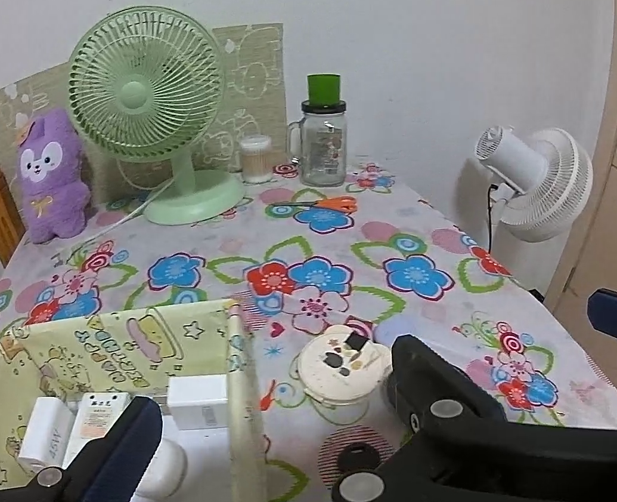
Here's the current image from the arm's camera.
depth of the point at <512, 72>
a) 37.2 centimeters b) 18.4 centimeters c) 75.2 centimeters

c

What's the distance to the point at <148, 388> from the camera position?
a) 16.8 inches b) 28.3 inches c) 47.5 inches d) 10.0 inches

d

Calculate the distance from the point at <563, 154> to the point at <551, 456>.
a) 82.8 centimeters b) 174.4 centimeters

a

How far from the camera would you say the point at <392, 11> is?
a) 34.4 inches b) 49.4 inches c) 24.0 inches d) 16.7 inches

c

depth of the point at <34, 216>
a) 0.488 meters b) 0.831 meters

a

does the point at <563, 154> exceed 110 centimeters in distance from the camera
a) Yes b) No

b

